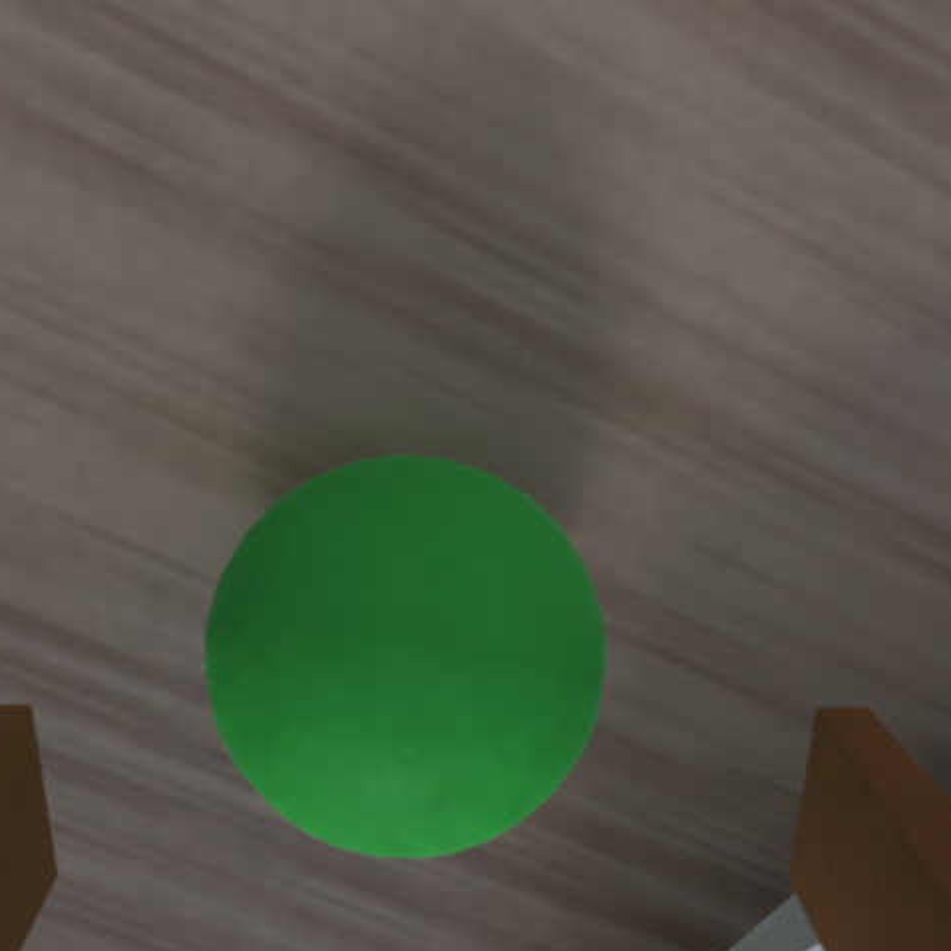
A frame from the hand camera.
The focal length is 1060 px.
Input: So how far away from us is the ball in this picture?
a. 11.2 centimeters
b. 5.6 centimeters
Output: a
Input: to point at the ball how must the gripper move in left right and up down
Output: 0.2 centimeters left / 1.6 centimeters up
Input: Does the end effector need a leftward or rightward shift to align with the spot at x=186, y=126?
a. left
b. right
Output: a
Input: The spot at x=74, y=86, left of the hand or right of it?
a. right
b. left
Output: b
